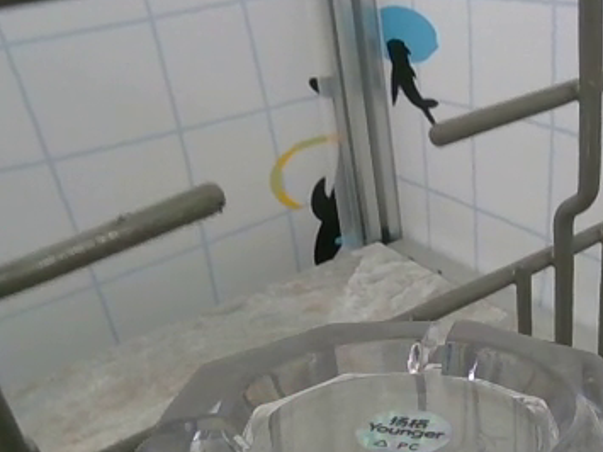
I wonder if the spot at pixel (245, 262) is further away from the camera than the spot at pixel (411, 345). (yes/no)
Yes
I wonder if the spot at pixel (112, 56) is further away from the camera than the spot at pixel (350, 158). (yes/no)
No
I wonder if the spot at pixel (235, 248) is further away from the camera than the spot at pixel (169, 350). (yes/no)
Yes
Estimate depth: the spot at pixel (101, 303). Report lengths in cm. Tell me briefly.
The depth is 52.6 cm.
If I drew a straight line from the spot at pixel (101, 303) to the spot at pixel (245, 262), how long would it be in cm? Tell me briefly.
They're about 11.8 cm apart.
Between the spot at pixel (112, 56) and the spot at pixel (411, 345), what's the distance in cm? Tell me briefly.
My estimate is 42.7 cm.
